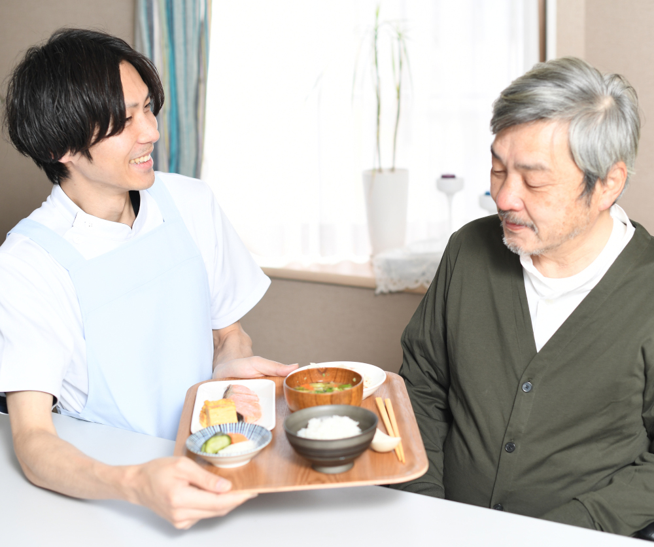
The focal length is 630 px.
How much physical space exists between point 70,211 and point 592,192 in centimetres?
116

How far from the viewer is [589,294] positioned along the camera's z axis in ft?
4.45

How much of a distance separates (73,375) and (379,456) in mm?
758

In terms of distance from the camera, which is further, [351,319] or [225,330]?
[351,319]

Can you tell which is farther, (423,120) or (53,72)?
(423,120)

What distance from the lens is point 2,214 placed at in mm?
3975

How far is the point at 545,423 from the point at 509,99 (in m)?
0.69

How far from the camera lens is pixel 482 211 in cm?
329

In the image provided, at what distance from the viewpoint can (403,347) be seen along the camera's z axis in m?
1.72

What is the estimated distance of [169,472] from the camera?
98 centimetres

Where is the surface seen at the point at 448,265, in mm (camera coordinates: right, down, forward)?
(313, -21, 1639)

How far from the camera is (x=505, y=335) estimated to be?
4.78 ft

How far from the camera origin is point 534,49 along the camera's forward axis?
2975mm

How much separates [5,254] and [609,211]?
1.33 metres

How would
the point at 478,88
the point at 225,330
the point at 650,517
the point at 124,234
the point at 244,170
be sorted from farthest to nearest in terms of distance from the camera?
the point at 244,170 → the point at 478,88 → the point at 225,330 → the point at 124,234 → the point at 650,517

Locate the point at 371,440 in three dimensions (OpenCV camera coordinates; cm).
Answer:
(7, 26, 101)

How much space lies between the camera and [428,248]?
10.9 feet

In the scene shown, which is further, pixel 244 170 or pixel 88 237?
pixel 244 170

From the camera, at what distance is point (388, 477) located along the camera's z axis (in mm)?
998

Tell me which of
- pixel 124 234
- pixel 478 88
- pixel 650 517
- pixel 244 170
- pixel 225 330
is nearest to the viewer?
pixel 650 517

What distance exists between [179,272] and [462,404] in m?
0.78

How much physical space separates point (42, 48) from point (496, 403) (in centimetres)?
131

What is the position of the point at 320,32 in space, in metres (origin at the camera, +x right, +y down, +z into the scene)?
(-0.03, -1.29, 3.39)
